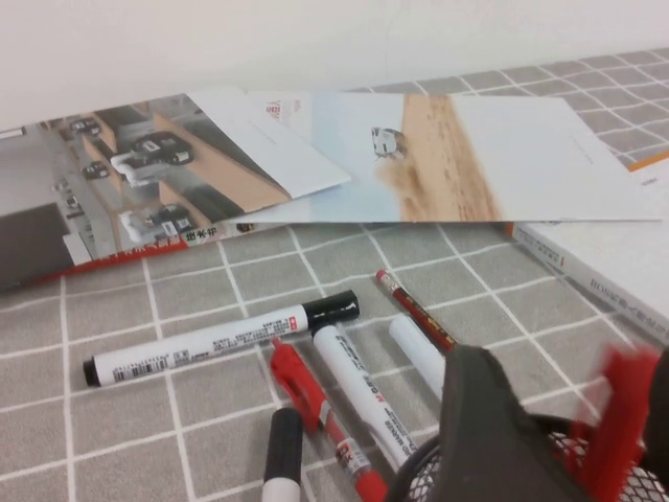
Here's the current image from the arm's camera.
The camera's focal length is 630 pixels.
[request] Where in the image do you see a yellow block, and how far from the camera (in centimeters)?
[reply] I can't answer that: there isn't a yellow block in the photo.
[request] Quick one: point <616, 229> or point <314, 304>, which is farther out from the camera?
[reply] Point <616, 229>, it's more distant.
